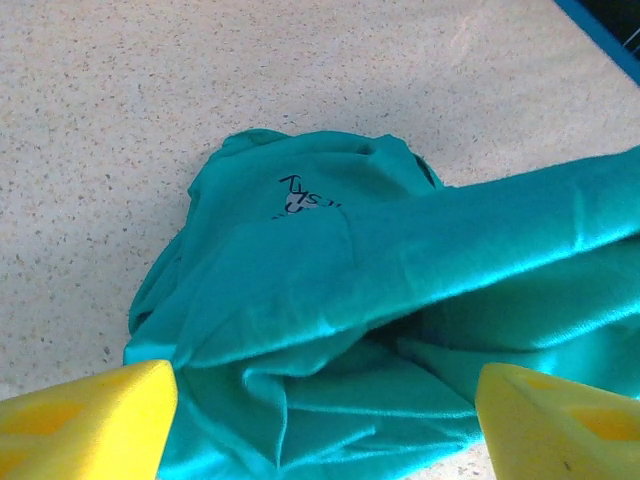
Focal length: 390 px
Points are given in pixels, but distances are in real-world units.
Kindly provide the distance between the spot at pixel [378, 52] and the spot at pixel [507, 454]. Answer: 45.8 cm
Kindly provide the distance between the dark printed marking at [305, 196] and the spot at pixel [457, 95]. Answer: 25.7 cm
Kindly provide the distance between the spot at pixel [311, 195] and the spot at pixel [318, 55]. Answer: 20.7 cm
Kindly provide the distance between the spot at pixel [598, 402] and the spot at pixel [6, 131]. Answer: 41.1 cm
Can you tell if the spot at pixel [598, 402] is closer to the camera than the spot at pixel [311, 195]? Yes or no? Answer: Yes
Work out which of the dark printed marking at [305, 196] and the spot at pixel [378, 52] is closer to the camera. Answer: The dark printed marking at [305, 196]
